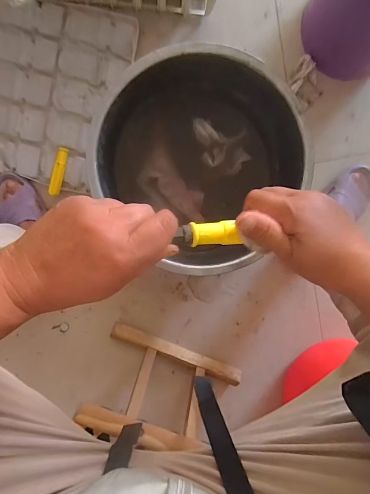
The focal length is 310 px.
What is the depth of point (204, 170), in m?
0.526
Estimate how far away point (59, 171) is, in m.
0.621
